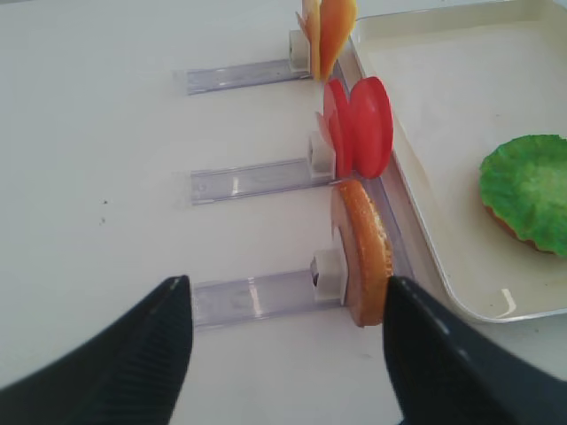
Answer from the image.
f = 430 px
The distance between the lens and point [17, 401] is 6.2 cm.
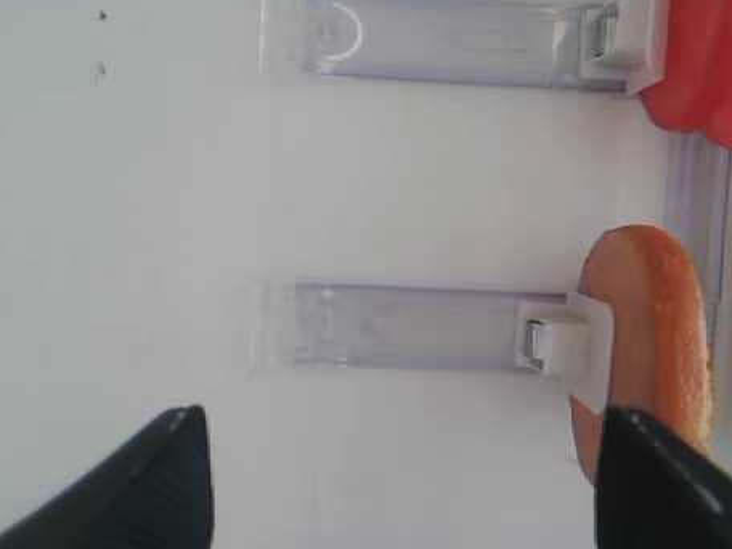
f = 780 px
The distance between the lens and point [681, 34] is 25.4 cm.
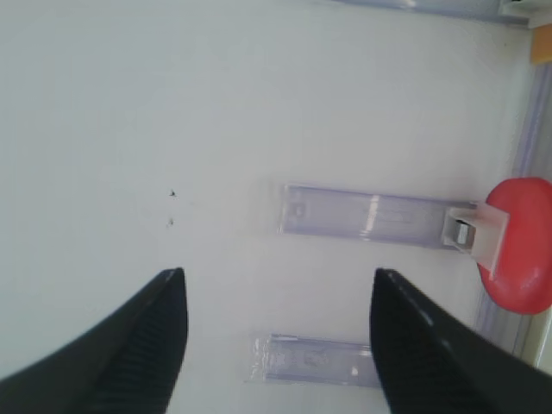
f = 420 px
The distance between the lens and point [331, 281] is 30.3 cm.
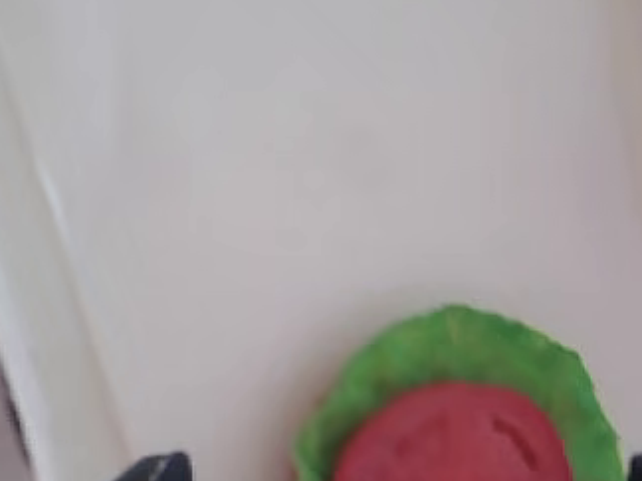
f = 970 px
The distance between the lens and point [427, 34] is 31.6 cm.
